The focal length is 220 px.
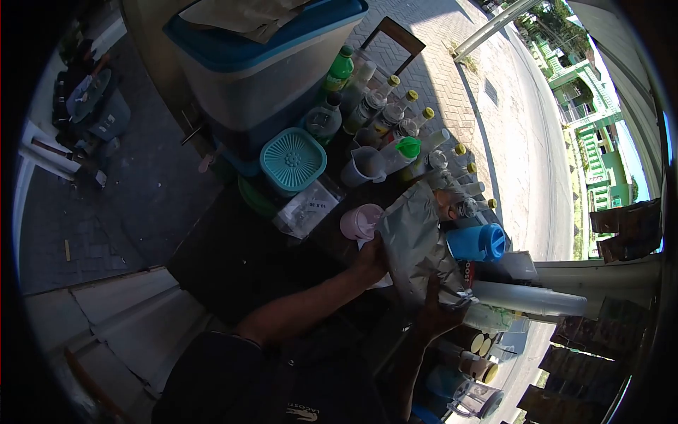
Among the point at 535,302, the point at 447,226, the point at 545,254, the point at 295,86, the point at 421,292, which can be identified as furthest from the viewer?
the point at 545,254

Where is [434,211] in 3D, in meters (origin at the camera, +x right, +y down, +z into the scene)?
(0.168, -0.005, 0.395)

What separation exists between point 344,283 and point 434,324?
0.591ft

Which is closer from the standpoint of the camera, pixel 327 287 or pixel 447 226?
pixel 327 287

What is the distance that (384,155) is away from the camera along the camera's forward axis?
57.6cm

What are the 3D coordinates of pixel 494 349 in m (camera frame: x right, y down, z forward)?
(0.650, 0.594, 0.653)

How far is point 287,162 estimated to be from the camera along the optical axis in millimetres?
468

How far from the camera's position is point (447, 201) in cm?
66.4

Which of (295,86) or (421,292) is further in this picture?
(421,292)

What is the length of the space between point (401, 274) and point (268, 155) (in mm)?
375

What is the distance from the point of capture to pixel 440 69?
2312 mm

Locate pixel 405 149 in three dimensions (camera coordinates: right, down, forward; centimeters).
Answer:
(14.7, -16.0, 51.3)

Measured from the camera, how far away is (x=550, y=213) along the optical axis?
2.938 m

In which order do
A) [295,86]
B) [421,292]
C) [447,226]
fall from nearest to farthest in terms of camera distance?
[295,86] → [421,292] → [447,226]

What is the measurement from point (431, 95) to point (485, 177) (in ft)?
3.900

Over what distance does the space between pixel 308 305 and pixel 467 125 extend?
9.281 feet

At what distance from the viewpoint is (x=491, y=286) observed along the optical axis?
0.666 m

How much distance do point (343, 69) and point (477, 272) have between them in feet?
3.303

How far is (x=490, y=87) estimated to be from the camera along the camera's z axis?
2793mm

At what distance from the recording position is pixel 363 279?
40.6 centimetres

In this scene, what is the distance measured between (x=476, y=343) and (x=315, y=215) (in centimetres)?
78.5

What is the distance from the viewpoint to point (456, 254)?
2.199ft

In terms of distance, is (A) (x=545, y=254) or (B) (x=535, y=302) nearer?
(B) (x=535, y=302)
